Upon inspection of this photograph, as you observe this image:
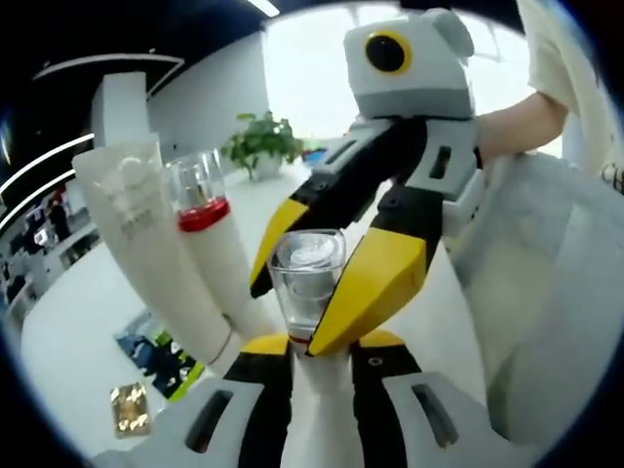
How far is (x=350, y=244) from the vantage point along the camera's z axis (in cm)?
31.4

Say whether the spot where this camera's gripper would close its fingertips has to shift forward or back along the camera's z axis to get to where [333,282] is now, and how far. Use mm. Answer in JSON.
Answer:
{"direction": "back", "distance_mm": 52}

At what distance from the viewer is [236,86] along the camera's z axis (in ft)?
6.72

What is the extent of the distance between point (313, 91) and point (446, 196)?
2497mm

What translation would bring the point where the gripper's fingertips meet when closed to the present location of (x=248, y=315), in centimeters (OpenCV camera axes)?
(-5.5, 1.9, 3.5)

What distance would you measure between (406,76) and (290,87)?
253.6cm

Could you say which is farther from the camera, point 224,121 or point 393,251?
point 224,121

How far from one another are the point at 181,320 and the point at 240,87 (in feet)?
9.47

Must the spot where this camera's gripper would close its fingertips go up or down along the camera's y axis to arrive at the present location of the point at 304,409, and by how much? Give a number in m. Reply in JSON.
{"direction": "down", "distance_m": 0.077}

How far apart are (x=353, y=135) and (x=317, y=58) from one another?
8.384ft

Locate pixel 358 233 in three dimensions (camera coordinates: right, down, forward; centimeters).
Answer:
(7.0, 0.0, 34.2)

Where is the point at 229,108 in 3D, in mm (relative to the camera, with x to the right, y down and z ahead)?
(-1142, -1639, 2199)

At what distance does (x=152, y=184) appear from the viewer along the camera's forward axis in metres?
0.09

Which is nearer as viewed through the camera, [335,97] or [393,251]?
[393,251]

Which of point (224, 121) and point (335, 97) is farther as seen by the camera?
point (224, 121)

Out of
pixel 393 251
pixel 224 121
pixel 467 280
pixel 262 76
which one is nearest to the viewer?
pixel 393 251

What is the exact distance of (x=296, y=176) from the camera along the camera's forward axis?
86.0cm

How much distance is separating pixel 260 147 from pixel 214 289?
2.692 ft

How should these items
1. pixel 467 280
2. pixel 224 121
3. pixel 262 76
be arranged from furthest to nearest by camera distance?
pixel 224 121 → pixel 262 76 → pixel 467 280

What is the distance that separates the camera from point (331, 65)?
5.851 ft

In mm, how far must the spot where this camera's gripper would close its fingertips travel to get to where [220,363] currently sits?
88

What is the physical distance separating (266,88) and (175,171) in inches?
103.90

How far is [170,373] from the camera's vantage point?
0.13m

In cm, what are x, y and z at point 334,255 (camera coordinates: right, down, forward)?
(0.7, 0.8, 7.5)

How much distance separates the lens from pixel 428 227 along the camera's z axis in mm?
61

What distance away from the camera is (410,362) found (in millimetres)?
64

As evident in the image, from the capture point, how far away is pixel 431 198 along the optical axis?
6.6cm
